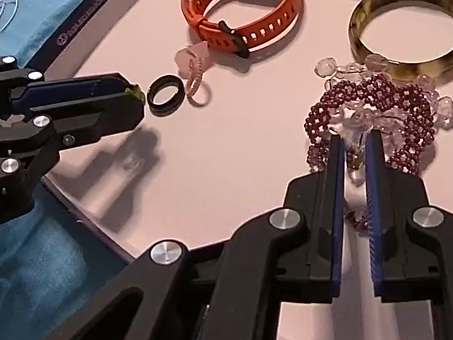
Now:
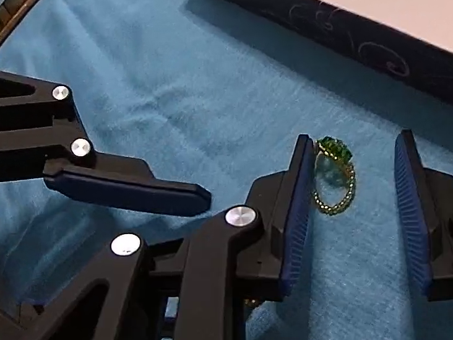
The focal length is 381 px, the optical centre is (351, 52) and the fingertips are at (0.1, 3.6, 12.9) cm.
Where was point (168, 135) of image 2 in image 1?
[14, 301]
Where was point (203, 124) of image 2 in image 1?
[33, 293]
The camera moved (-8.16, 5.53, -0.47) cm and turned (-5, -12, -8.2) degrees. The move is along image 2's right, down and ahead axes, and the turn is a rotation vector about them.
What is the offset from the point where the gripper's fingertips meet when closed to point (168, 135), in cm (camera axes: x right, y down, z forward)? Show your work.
In image 1: (14, 301)
Lens distortion: too large to triangulate
Estimated depth ≈ 15.2 cm
Right of the camera ≈ -8.1 cm
Down from the camera ≈ 3.7 cm
Offset = (right, down, depth) − fingertips = (-8.1, 3.7, 15.2) − (0.1, 3.6, 12.9) = (-8.2, 0.1, 2.3) cm
If I closed now, would that point be between the fingertips? no
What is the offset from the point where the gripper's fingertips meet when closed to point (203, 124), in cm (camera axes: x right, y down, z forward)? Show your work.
In image 1: (33, 293)
Lens distortion: too large to triangulate
Estimated depth ≈ 15.3 cm
Right of the camera ≈ -6.3 cm
Down from the camera ≈ 3.1 cm
Offset = (right, down, depth) − fingertips = (-6.3, 3.1, 15.3) − (0.1, 3.6, 12.9) = (-6.4, -0.5, 2.4) cm
If I closed now, would that point be between the fingertips? no
